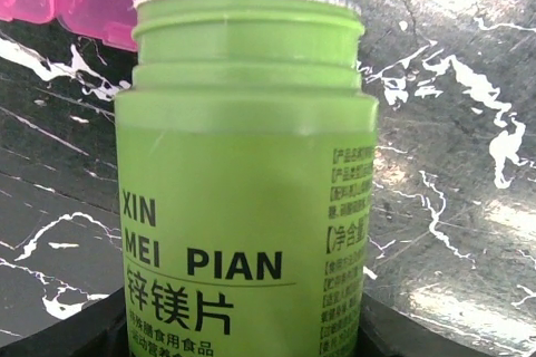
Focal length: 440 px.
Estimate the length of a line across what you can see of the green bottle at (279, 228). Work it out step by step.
Actual size ~ 4.4 cm
Opposite edges: (122, 228), (367, 228)
Apparent size = 367 - 122 = 245 px
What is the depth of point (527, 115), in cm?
12.8
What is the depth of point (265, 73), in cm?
6.4
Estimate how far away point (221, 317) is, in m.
0.07
